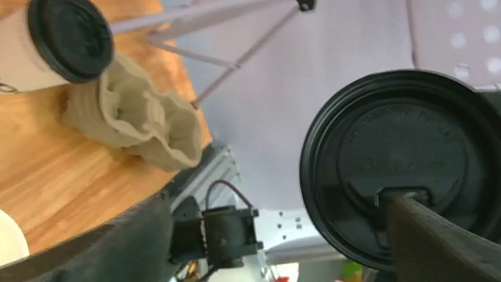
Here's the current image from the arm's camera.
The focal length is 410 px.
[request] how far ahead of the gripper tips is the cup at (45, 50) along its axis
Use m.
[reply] 0.210
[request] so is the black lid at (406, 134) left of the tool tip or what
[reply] No
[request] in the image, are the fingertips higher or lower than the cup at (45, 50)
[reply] Lower
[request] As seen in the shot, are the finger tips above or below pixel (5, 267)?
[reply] Above
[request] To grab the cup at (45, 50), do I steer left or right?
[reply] left
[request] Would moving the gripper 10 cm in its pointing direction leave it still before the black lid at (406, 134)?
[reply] No
